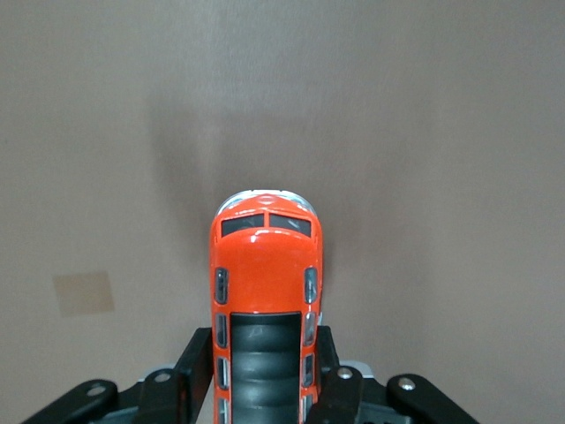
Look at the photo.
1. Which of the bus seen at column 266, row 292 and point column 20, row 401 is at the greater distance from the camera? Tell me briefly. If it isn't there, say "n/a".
My answer is point column 20, row 401.
